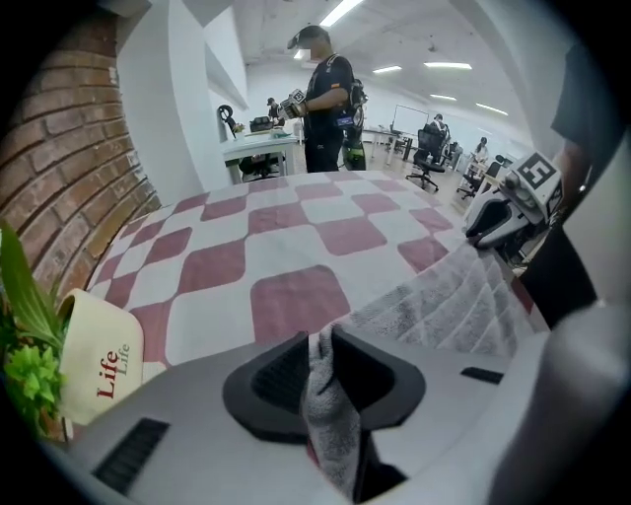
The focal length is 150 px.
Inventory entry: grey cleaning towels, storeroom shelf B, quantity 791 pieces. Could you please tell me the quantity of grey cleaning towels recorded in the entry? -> 791 pieces
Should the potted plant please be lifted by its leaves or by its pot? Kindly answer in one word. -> Pot
Depth reading at the surface at [276, 273] (centimetres)? -> about 15.0 cm
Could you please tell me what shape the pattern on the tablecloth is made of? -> The pattern is made of squares with rounded corners.
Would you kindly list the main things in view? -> In view are a checked tablecloth, a grey towel, a potted plant, a brick wall, several people, desks, office chairs and gripper devices.
Find the depth of the surface at [378, 133]. (in centimetres) -> about 287.2 cm
